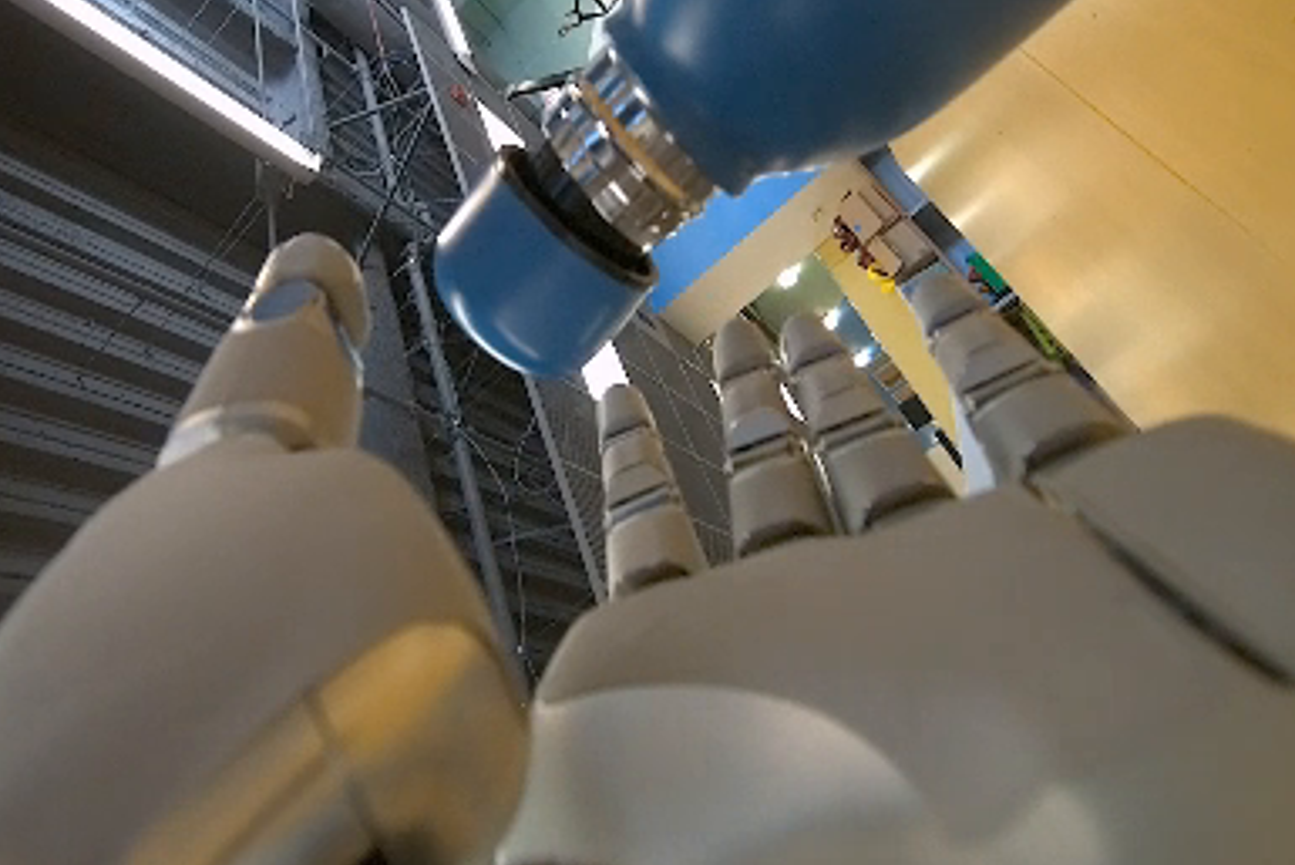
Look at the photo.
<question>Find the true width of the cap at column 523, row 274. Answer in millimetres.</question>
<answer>38 millimetres.</answer>
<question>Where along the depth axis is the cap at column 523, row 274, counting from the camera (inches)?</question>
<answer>5.8 inches.</answer>
